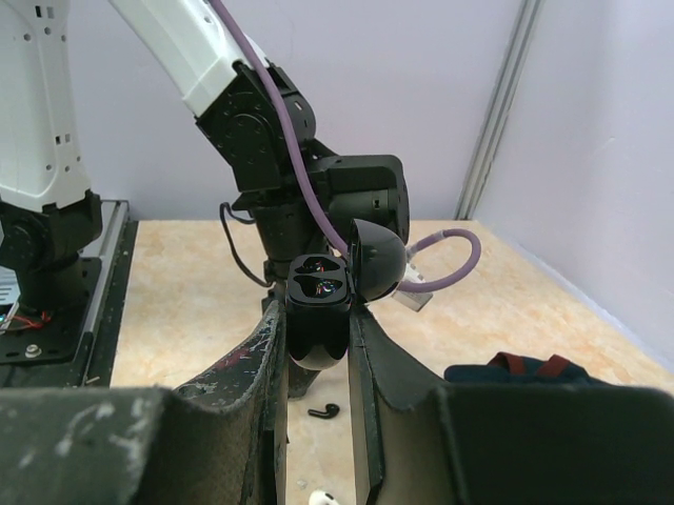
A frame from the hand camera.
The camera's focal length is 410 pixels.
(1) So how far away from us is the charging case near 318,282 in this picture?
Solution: About 13.8 centimeters.
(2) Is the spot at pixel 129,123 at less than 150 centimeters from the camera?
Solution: Yes.
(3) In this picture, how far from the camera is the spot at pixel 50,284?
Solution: About 44.9 centimeters.
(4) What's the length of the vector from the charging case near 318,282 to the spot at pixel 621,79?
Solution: About 73.2 centimeters.
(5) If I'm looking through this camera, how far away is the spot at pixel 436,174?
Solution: About 92.3 centimeters.
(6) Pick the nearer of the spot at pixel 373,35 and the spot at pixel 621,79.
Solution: The spot at pixel 621,79.
